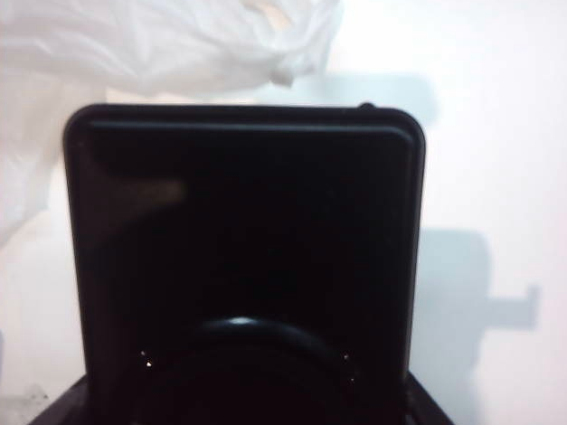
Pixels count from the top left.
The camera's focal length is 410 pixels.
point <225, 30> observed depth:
12.6 cm
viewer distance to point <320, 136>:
7.7 cm
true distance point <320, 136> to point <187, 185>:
2.7 cm
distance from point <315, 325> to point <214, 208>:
3.0 cm
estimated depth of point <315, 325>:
8.2 cm
